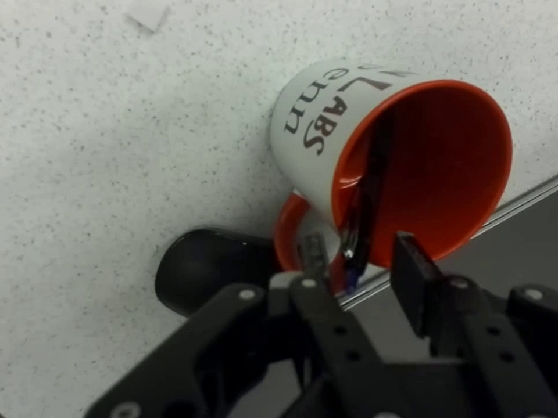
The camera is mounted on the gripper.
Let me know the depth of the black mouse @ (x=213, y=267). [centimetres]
That's 25.1 cm.
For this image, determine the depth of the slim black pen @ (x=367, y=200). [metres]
Approximately 0.183 m.
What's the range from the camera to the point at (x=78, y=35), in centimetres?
The camera is 20.5 cm from the point at (x=78, y=35).
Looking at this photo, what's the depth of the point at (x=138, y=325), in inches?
Roughly 10.9 in from the viewpoint.
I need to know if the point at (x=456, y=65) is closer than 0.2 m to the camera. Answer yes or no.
no
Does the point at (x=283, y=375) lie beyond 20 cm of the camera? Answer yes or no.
yes
